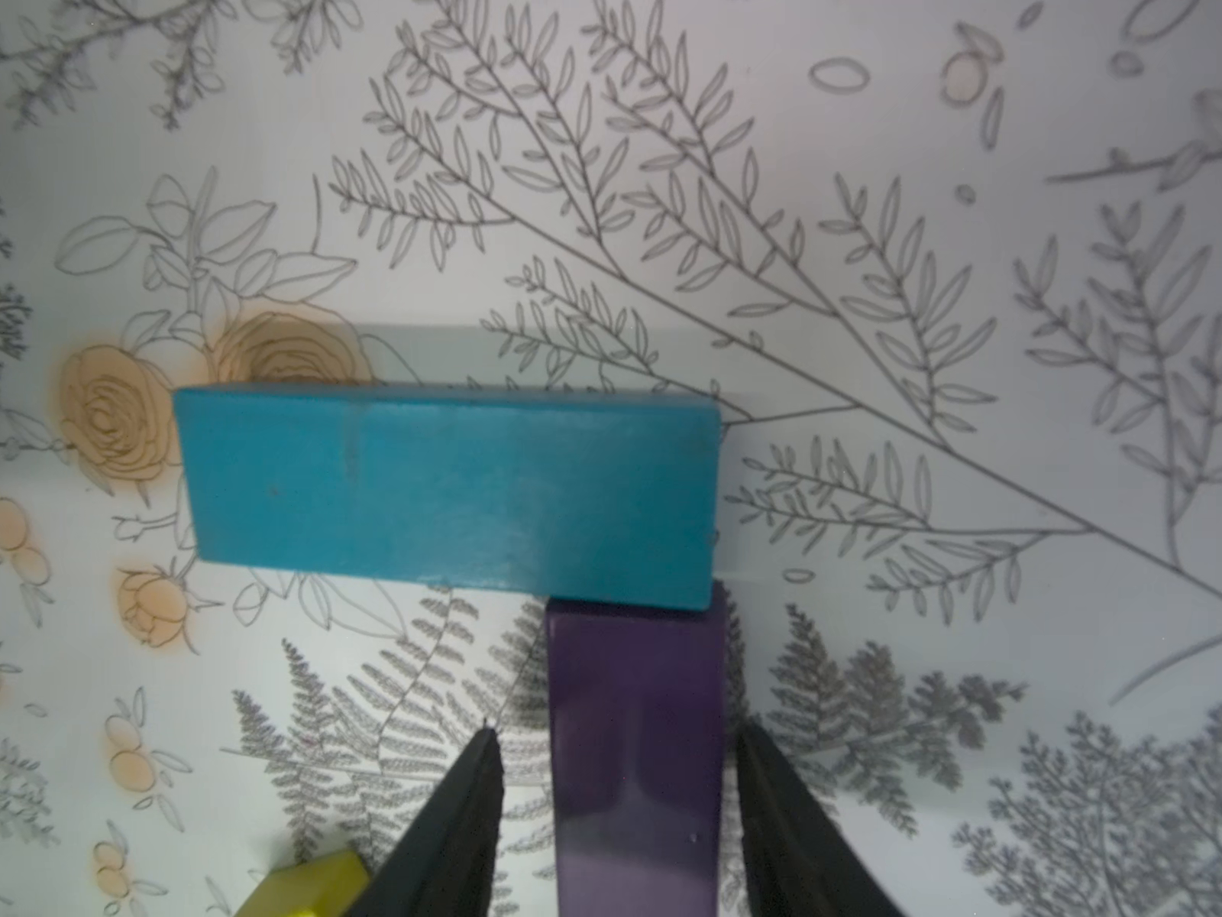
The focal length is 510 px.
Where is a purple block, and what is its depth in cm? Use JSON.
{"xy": [636, 699], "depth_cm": 8.1}
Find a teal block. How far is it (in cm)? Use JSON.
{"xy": [444, 493], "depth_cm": 8.0}
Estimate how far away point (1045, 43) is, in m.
0.069
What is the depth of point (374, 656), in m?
0.106
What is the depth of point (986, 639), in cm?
8.6
